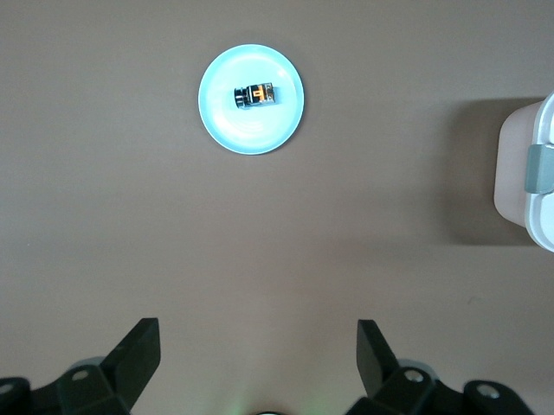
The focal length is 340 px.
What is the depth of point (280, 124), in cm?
59.6
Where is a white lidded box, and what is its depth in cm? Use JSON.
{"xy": [529, 186], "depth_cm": 44.6}
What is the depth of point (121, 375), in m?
0.116
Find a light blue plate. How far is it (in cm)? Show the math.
Pixel: (251, 130)
Endpoints: (251, 44), (251, 154)
Span in the image = 154 - 44 = 110 px
True span ~ 18.6 cm
Distance = focal length * true span / span in the image = 340 * 18.6 / 110 = 57.5 cm
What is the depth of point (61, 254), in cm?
67.7
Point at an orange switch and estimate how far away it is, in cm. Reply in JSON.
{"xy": [256, 94], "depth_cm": 56.3}
